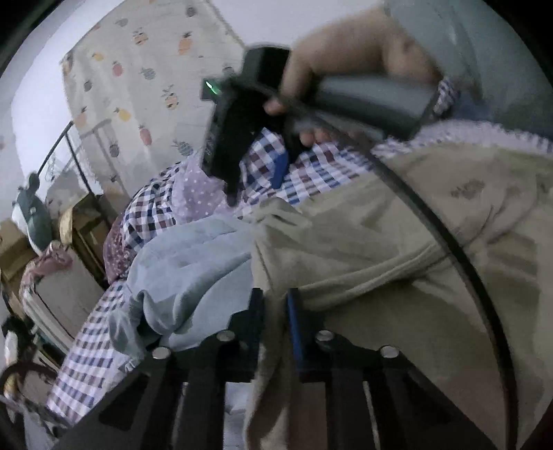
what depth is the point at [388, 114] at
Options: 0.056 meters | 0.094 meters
0.094 meters
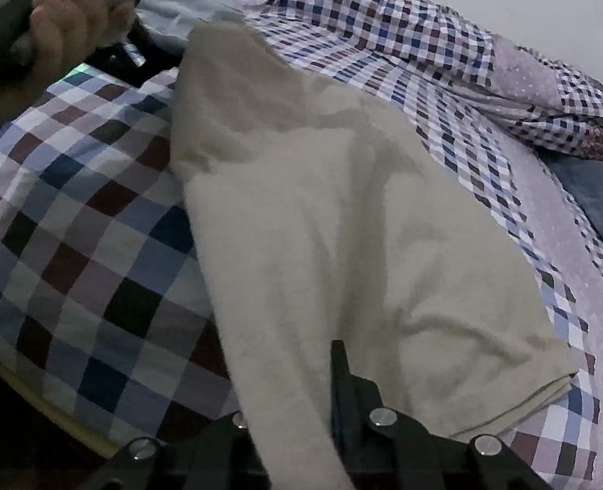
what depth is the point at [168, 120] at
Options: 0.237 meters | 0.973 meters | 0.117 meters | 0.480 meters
0.237 meters
